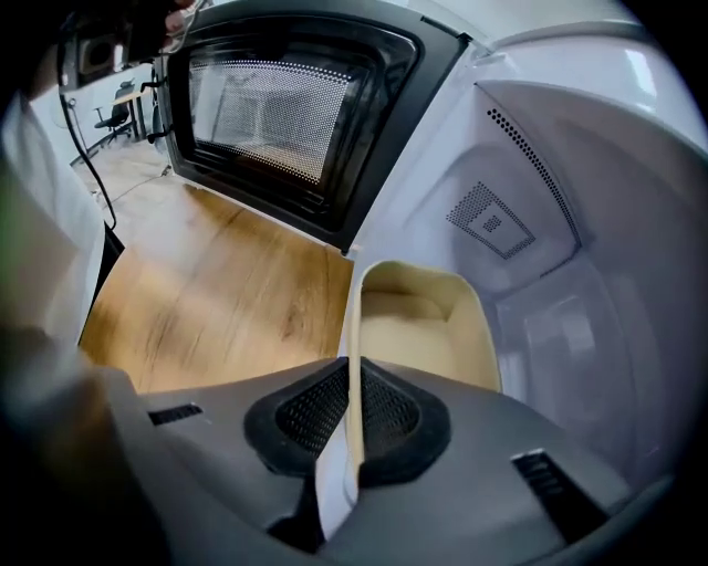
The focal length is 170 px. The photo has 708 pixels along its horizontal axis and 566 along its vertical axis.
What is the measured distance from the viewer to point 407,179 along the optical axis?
0.376 ft

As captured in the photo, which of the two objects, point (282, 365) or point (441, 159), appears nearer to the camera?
point (441, 159)

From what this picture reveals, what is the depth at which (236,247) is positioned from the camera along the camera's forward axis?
0.18 metres

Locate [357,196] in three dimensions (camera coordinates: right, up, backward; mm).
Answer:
(2, 79, -149)

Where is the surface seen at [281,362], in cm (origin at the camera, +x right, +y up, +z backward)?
(-6.9, -7.7, -14.0)

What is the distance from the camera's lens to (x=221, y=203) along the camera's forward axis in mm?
193

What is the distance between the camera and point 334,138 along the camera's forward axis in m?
0.12

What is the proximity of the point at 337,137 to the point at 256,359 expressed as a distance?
0.695 feet

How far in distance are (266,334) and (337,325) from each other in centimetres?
7.3

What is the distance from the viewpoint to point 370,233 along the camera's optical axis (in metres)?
0.17

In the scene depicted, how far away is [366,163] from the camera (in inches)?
4.79

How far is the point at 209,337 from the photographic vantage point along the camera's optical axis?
4.92 inches

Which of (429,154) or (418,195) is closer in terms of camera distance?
(429,154)

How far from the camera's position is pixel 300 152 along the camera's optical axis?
0.14 metres

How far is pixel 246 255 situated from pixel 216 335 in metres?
0.10

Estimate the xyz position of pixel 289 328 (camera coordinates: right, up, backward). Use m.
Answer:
(-0.066, -0.049, -0.158)

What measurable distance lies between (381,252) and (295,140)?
0.14 meters

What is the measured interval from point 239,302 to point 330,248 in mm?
124

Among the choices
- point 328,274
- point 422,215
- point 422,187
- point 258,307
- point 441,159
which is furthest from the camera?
point 328,274

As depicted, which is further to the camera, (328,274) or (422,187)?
(328,274)

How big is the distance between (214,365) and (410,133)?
24.8 centimetres

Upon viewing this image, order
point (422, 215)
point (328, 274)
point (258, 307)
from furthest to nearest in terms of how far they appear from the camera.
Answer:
point (328, 274), point (258, 307), point (422, 215)

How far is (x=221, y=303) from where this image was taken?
0.473ft
